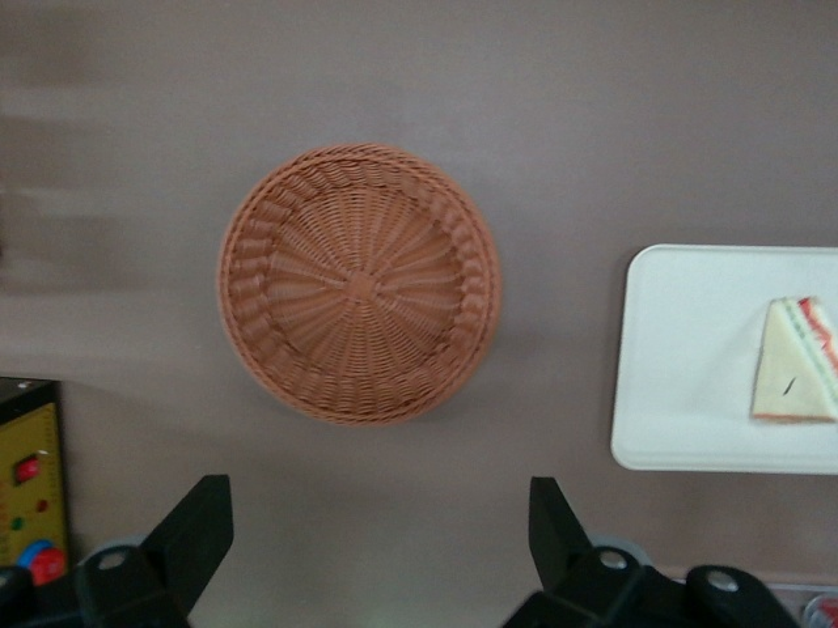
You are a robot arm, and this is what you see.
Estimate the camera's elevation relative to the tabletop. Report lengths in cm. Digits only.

57.4

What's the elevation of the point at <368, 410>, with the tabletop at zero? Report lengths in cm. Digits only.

4.7

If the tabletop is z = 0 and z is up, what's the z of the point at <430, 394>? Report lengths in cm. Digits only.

5.3

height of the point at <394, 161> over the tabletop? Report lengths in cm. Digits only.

6.0

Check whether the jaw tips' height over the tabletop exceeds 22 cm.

yes

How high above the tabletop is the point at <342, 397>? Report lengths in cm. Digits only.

3.4

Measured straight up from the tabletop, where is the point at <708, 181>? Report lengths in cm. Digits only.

0.0

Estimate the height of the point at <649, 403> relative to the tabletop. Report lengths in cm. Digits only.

0.0

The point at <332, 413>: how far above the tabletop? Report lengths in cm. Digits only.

5.4

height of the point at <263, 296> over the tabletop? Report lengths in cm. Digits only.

1.6

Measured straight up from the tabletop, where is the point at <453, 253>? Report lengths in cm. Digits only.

1.8

